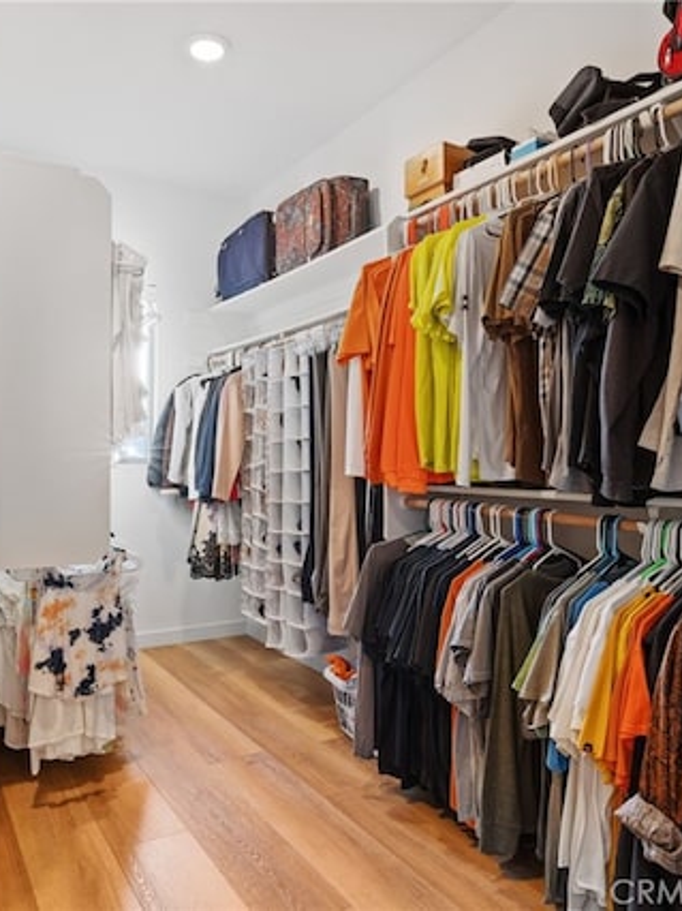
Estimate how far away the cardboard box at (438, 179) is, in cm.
236.3
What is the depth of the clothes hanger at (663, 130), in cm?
163.8
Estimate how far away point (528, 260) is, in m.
1.74
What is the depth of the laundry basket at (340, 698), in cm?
268.9
